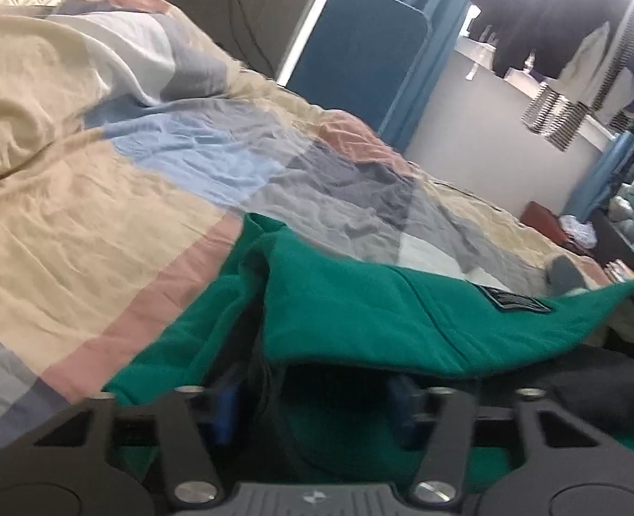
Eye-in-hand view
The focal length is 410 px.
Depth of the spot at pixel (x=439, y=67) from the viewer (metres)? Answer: The camera is 1.958 m from the spot at pixel (x=439, y=67).
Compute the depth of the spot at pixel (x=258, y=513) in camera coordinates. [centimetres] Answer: It's roughly 5.2 cm from the lens.
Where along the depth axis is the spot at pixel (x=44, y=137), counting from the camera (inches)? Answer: Roughly 12.6 in.
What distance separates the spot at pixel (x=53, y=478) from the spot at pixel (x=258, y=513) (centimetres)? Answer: Best guess: 3.7 cm.
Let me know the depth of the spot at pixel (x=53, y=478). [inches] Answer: Estimated at 2.1 in.
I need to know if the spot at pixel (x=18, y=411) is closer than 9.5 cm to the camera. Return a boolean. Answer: False
